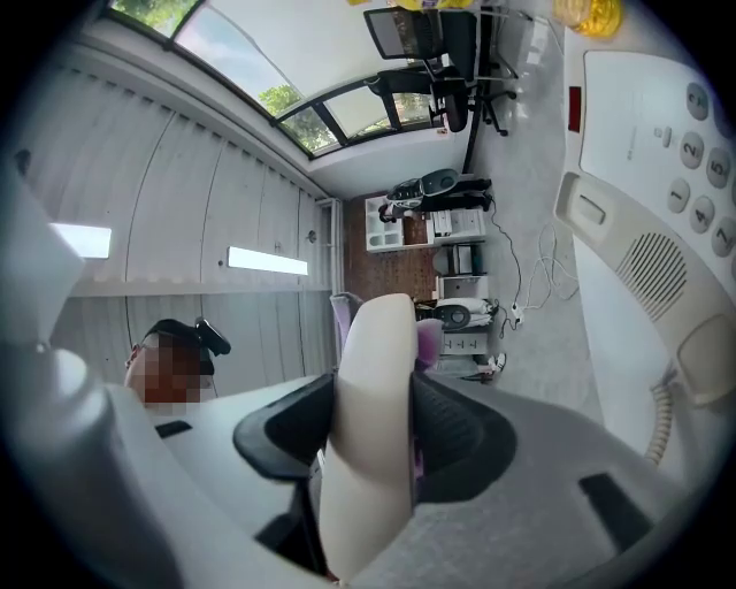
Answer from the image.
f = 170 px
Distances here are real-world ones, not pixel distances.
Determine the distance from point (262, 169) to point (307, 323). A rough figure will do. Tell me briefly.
That's roughly 2.7 meters.
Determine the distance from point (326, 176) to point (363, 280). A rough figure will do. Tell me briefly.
That's roughly 2.2 meters.
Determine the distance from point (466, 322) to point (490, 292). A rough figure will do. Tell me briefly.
That's roughly 0.7 meters.
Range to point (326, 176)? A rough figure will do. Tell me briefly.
Close to 2.8 meters.
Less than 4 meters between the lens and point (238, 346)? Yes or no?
Yes.
